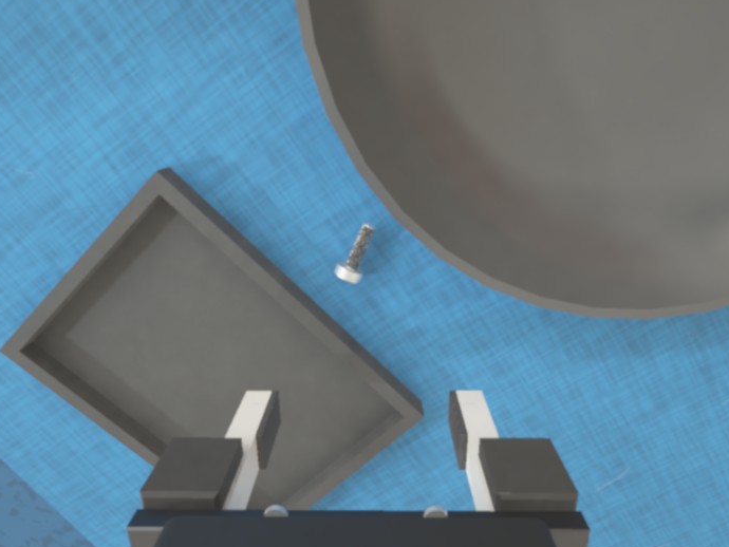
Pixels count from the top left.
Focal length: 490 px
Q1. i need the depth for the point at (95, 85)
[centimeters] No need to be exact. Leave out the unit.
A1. 16

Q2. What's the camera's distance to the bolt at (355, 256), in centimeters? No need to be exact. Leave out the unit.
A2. 17

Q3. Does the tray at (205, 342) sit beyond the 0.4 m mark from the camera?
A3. Nope.

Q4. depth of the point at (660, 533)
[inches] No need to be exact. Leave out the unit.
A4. 8

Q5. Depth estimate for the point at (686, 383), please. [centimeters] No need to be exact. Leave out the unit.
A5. 19

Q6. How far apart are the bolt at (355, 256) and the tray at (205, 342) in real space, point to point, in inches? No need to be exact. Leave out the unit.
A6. 3

